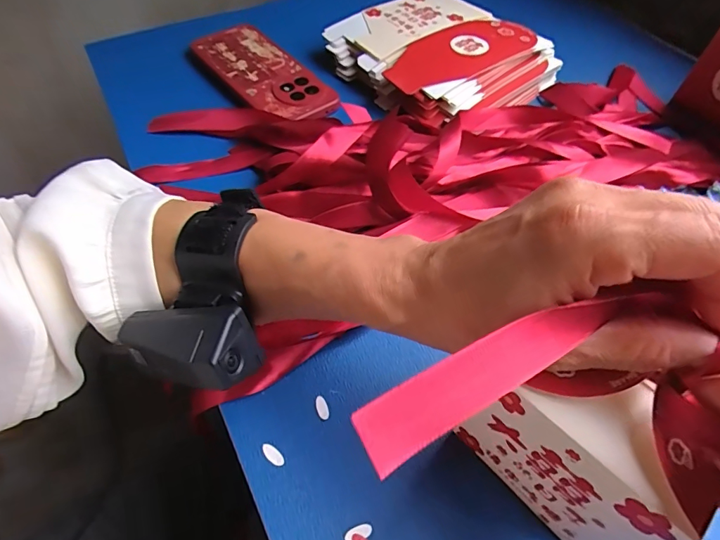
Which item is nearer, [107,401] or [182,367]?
[182,367]

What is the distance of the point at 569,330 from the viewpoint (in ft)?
0.48

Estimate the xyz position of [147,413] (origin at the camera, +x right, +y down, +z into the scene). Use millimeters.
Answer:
(-487, 327, 969)

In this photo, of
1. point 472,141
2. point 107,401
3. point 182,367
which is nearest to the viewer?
point 182,367

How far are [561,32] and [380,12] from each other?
31.1 centimetres

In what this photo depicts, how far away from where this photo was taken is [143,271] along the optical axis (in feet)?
0.71

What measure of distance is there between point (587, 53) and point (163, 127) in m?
0.57

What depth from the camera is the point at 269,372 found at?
0.24 m

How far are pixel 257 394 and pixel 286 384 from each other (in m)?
0.02

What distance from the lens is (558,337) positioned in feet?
0.47

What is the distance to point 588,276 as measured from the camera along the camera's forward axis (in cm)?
13.4

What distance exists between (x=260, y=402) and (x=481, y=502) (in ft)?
0.42

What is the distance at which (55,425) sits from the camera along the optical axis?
3.077ft

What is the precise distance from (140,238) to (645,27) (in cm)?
65.6

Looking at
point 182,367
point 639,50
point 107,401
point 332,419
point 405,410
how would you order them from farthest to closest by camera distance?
1. point 107,401
2. point 639,50
3. point 332,419
4. point 182,367
5. point 405,410

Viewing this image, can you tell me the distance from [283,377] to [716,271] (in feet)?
0.66

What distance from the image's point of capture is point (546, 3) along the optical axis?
0.59 m

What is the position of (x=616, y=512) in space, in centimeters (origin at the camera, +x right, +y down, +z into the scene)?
(9.6, 9.1, 16.3)

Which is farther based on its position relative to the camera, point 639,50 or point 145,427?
point 145,427

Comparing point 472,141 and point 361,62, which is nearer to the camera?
point 472,141

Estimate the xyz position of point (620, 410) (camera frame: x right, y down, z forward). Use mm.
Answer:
(99, 54, 165)

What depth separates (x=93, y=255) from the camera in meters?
0.21

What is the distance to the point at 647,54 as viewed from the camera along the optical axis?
0.57 meters
